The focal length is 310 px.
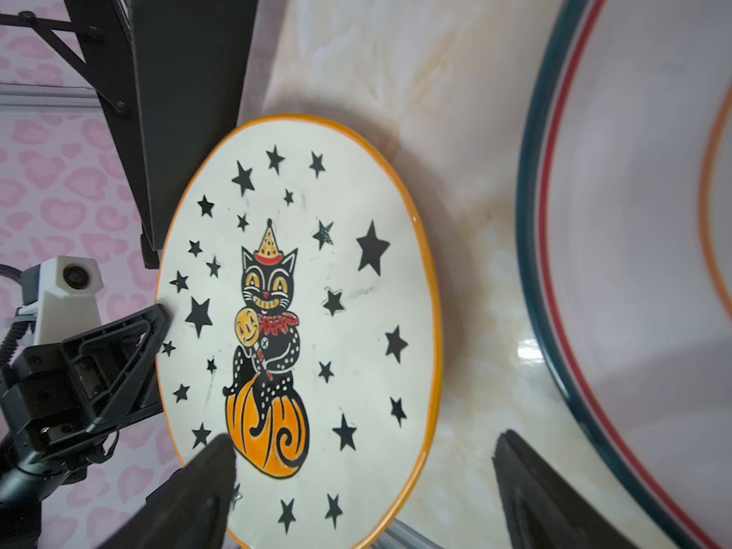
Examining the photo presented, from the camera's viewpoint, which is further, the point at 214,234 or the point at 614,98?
the point at 214,234

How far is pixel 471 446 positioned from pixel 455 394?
23mm

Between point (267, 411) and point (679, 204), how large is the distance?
0.192 meters

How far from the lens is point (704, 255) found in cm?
6.8

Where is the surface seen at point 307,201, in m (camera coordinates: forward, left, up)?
(0.155, 0.030, 0.034)

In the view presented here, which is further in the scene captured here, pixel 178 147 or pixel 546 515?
pixel 178 147

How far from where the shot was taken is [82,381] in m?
0.213

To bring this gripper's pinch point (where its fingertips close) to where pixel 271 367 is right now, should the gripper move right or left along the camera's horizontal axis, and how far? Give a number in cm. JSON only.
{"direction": "left", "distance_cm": 5.4}

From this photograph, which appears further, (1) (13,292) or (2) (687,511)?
(1) (13,292)

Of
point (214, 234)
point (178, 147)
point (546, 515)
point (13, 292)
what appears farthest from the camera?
point (13, 292)

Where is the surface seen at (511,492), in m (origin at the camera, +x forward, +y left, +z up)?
(0.078, -0.037, -0.052)

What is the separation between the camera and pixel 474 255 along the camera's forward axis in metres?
0.113

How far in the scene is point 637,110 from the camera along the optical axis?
0.071m

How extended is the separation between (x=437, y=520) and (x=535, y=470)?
0.136 m

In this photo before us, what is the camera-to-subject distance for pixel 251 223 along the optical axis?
0.184 meters

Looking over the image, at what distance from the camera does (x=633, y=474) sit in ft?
0.274

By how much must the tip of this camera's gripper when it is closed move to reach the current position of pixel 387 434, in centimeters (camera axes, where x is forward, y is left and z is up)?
(3.3, -1.1, -1.1)

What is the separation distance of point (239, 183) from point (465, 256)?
137 mm

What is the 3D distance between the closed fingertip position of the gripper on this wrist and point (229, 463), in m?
0.040

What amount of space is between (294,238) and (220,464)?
0.344ft

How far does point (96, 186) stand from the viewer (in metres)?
0.686

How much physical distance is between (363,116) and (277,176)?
0.182ft

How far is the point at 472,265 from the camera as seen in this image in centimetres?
11.5

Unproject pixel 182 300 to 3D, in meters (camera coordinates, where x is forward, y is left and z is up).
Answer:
(0.223, 0.134, -0.018)

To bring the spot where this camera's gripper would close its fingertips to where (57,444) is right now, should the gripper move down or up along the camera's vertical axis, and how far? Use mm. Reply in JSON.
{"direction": "down", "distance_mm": 55}

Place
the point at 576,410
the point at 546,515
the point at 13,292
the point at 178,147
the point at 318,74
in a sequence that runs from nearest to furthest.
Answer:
the point at 546,515 → the point at 576,410 → the point at 318,74 → the point at 178,147 → the point at 13,292

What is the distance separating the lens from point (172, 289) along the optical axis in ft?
0.746
